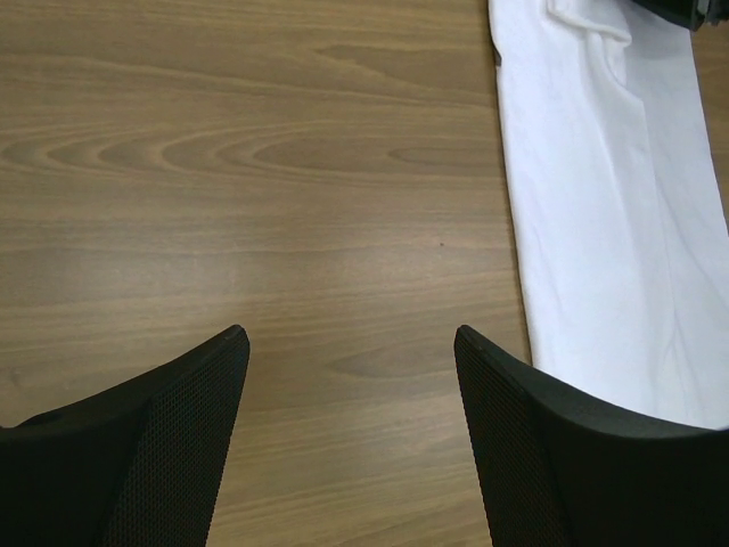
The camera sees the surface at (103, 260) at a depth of 26.9cm.
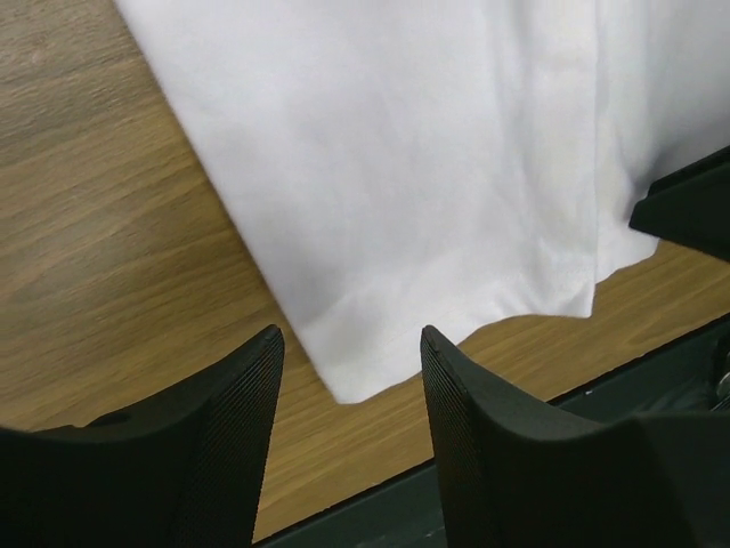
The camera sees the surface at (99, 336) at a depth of 16.0cm.
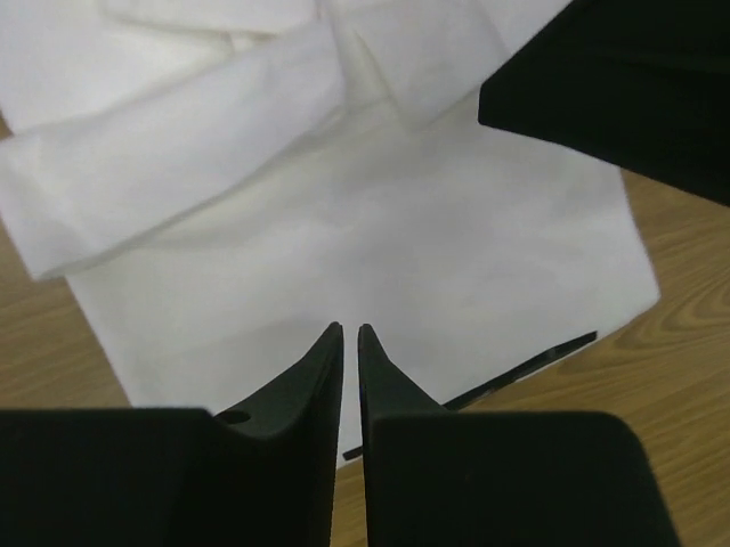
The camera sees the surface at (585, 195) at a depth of 20.7cm.
